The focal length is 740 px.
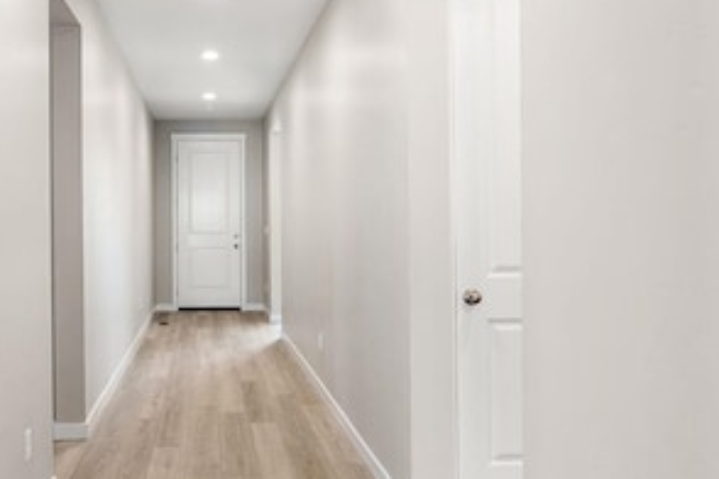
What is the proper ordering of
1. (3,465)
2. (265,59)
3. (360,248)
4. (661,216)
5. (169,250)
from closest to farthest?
(661,216) → (3,465) → (360,248) → (265,59) → (169,250)

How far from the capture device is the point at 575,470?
1.63m

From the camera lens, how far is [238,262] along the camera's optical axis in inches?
369

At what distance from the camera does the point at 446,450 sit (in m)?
2.88

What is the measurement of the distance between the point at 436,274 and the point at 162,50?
11.7 ft

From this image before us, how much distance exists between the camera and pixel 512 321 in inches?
117

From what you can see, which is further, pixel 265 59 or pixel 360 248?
pixel 265 59

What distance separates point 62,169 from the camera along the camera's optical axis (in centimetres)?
367

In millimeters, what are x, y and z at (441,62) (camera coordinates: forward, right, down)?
(2825, 279, -654)

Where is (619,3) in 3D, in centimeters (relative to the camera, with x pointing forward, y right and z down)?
(145, 45, -43)

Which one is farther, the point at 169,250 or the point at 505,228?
the point at 169,250

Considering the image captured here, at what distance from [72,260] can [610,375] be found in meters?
2.96

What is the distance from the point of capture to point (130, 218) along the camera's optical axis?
19.8ft

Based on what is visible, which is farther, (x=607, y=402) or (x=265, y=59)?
(x=265, y=59)

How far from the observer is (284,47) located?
5.71 m

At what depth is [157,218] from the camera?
9.08m

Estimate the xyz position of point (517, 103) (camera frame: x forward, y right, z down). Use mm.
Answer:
(2995, 574, -521)

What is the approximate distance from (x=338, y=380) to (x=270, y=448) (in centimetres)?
71

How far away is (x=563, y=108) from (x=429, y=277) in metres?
1.26

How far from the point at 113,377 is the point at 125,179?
5.45 feet

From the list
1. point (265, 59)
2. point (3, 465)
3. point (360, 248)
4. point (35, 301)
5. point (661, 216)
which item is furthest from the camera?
point (265, 59)

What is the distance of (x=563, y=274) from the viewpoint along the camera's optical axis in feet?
5.51

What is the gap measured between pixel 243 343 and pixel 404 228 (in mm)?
4426
